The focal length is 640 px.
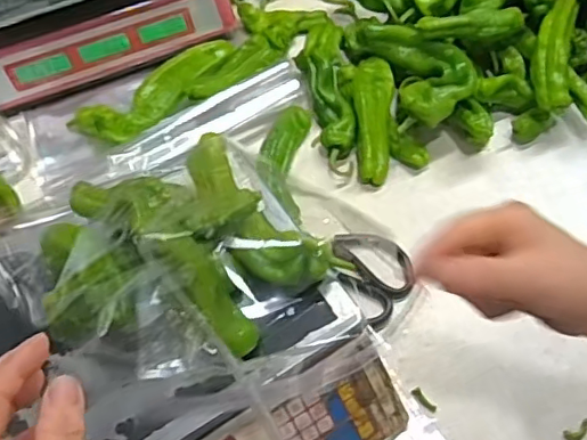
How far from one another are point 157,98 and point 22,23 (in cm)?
15.9

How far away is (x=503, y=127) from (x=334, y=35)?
9.32 inches

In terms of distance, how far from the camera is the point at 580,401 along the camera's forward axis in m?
0.543

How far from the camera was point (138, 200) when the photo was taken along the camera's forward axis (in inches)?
17.99

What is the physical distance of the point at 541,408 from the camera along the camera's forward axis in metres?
0.552

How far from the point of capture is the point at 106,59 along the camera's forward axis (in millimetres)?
806

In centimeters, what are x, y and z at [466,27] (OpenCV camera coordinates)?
(19.8, -21.6, 69.2)

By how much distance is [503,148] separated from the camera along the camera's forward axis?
0.720 meters

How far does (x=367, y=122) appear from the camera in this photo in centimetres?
70.5

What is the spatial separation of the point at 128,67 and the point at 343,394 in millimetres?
498

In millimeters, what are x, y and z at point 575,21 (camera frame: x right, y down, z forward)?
(336, -237, 710)

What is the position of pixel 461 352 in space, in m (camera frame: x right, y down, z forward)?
(0.165, 0.128, 0.596)

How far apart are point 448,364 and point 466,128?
25.9cm

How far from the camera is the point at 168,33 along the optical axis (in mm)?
805

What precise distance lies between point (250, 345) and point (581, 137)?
476 mm

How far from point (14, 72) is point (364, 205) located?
422 millimetres

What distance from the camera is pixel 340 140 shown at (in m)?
0.712

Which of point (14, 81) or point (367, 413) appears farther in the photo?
point (14, 81)

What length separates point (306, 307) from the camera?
0.526m
